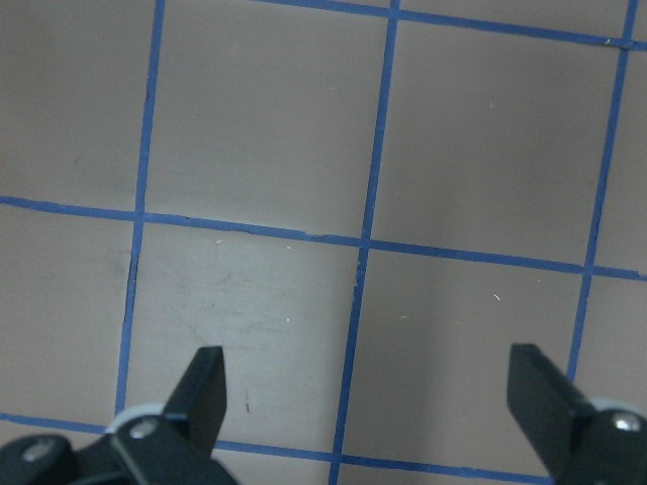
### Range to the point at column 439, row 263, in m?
0.501 metres

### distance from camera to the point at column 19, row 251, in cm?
49.9 centimetres

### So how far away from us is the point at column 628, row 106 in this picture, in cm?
49.1 centimetres

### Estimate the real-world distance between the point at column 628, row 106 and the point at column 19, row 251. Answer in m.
0.658 metres

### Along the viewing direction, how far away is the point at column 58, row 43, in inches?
19.1 inches

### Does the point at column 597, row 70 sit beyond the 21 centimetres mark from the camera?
yes

